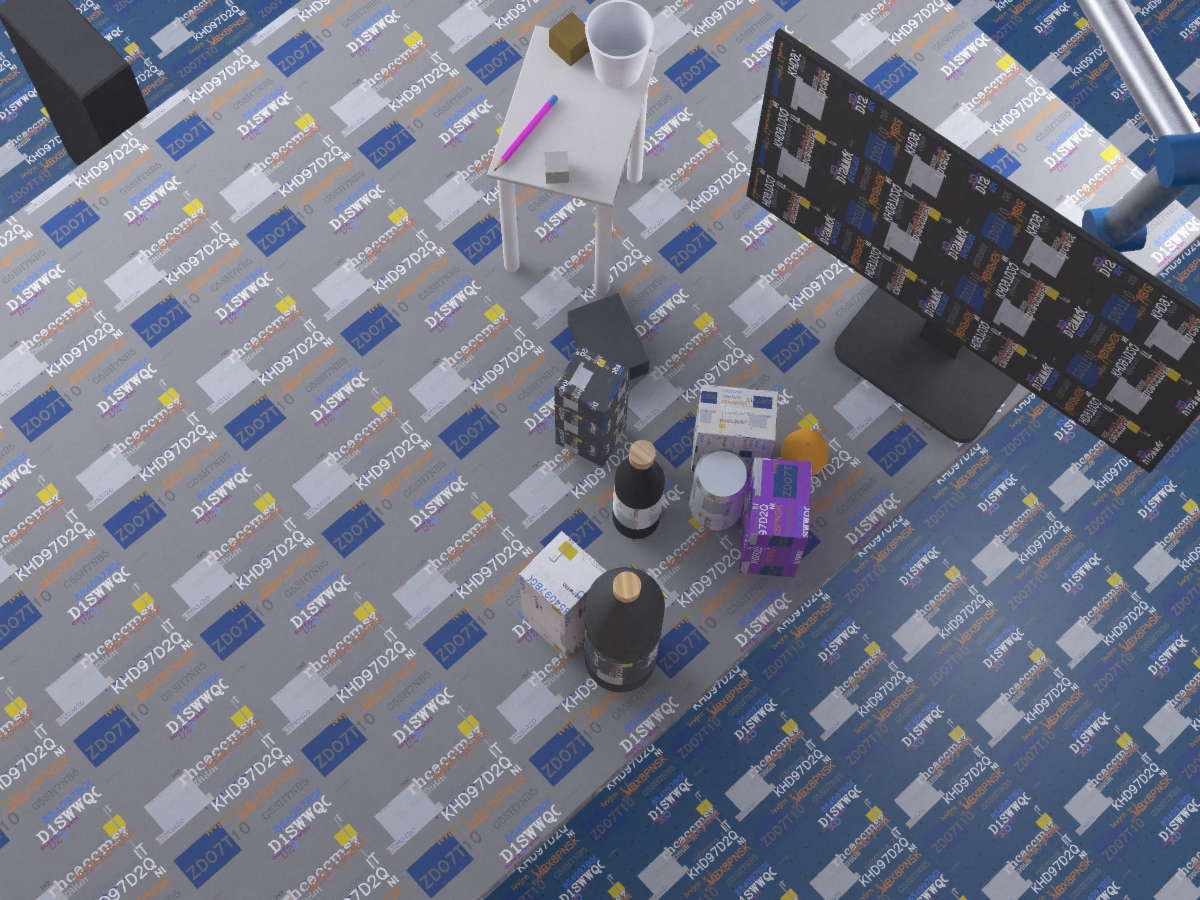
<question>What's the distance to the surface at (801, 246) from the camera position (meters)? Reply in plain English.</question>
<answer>2.52 m from the camera.</answer>
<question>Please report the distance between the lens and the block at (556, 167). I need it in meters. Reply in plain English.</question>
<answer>It's roughly 2.22 m from the lens.</answer>
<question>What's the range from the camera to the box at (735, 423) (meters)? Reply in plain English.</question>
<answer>Maybe 2.26 m.</answer>
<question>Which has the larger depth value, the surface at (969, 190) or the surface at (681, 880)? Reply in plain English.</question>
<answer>My answer is the surface at (681, 880).</answer>
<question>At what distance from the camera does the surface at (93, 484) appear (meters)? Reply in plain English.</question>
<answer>Around 2.39 m.</answer>
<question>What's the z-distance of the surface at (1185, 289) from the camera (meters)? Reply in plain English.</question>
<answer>About 3.52 m.</answer>
